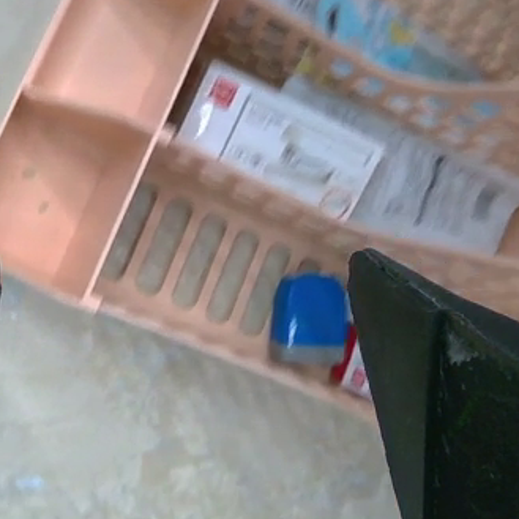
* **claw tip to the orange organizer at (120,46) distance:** 0.210m
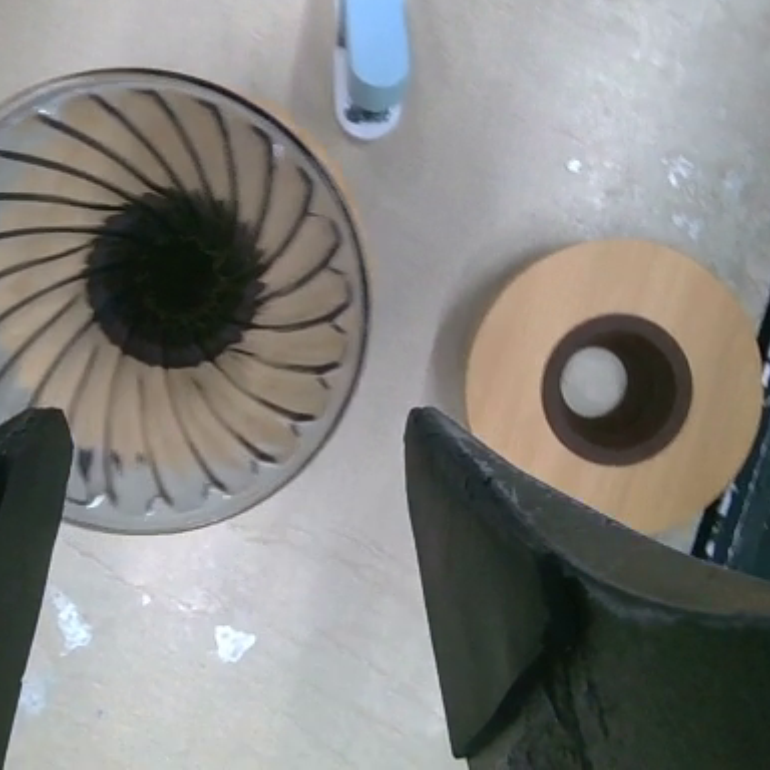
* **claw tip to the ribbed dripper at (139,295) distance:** 0.105m
